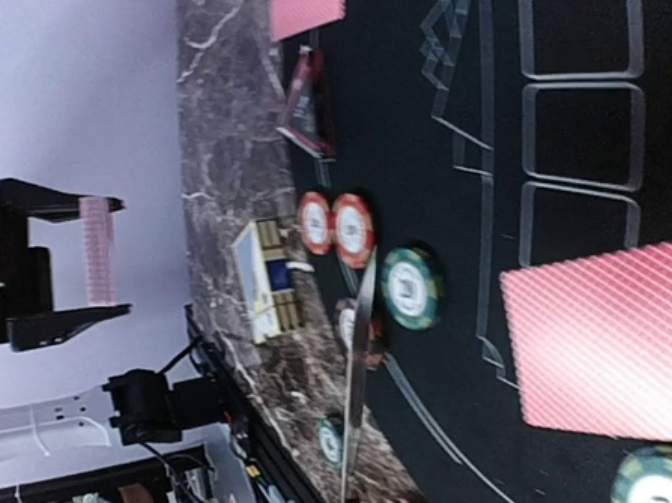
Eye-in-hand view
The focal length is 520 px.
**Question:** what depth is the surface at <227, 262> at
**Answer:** 54.5 centimetres

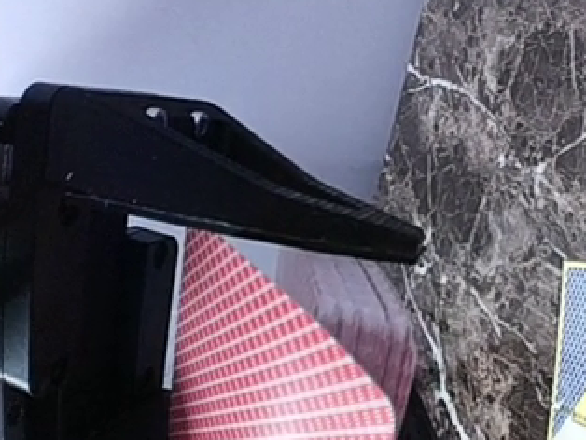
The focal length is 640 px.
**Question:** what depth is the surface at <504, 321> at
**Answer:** 35.4 centimetres

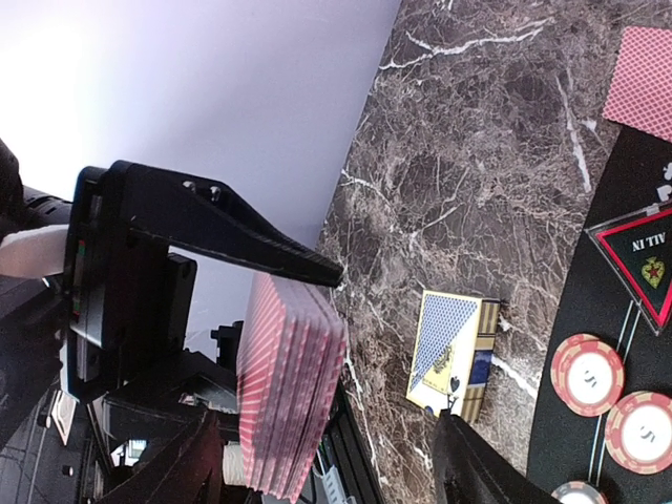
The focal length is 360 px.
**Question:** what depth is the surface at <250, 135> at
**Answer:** 50.4 centimetres

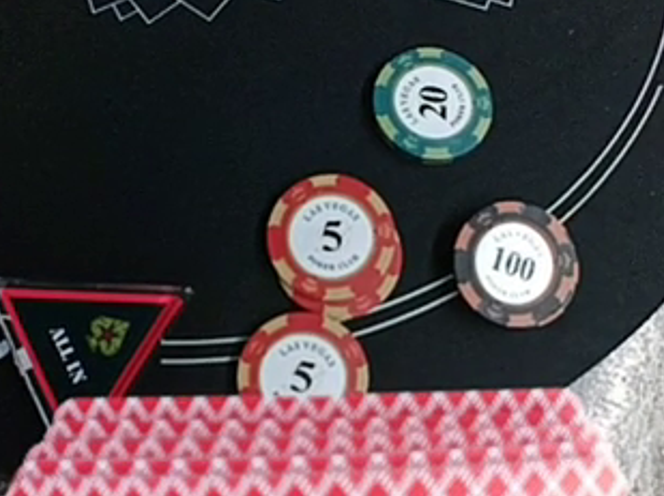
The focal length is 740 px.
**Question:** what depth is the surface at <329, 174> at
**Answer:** 23.9 centimetres

